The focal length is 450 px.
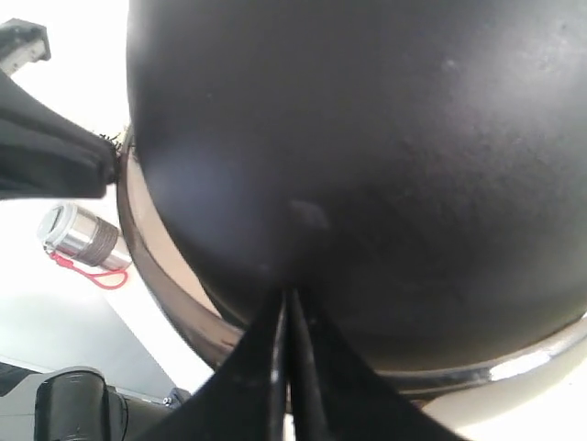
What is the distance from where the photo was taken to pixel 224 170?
0.120 m

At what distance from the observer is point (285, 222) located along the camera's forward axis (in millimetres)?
116

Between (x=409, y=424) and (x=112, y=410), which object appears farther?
(x=112, y=410)

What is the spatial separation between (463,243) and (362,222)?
0.023m

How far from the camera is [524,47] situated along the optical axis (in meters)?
0.095

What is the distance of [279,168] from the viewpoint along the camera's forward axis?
113mm

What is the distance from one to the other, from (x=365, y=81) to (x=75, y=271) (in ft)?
2.761

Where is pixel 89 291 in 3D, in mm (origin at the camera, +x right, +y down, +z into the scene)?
(-399, 175, 897)

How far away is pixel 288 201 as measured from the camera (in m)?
0.114

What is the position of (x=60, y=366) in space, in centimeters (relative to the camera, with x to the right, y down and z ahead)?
(-44.9, 31.7, 88.6)

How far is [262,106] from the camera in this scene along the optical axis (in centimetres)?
11.2

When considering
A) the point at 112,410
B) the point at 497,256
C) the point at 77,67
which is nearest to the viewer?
the point at 497,256

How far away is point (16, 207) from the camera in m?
0.780

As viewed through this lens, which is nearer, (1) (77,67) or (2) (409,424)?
(2) (409,424)

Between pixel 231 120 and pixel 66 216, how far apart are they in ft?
2.557

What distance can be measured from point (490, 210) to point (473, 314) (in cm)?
2.7

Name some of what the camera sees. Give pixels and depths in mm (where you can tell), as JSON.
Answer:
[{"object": "red cord", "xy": [63, 261]}, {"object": "shell", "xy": [367, 165], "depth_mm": 105}]

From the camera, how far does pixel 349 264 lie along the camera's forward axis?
11.3cm
